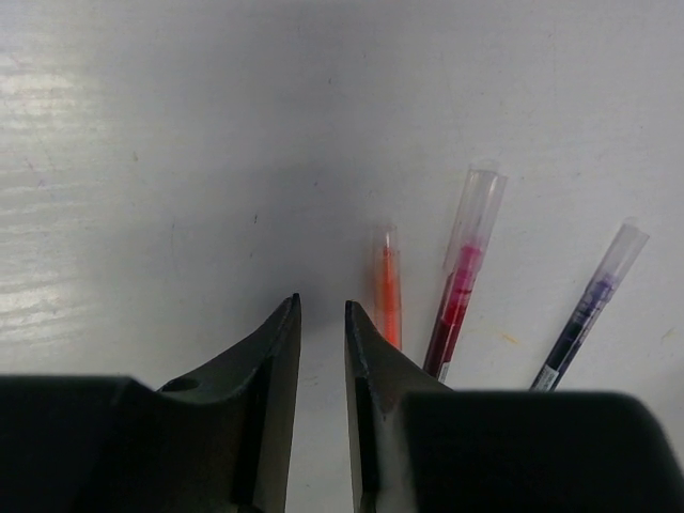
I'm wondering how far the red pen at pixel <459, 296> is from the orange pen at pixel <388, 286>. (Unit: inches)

1.3 in

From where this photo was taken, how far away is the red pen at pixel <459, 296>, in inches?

7.0 in

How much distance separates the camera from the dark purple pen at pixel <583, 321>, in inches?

8.6 in

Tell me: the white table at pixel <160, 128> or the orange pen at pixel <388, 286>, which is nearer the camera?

the white table

